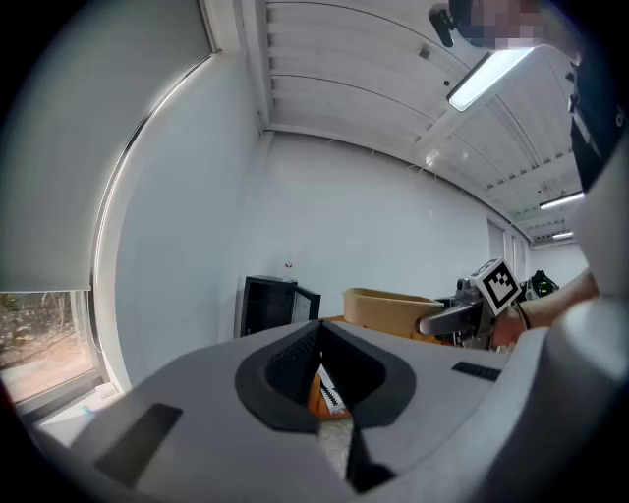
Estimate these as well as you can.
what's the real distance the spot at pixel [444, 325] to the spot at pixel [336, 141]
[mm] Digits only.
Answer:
2077
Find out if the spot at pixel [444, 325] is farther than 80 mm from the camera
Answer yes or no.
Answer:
Yes
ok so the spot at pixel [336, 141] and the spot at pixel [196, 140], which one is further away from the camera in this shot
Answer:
spot at pixel [336, 141]
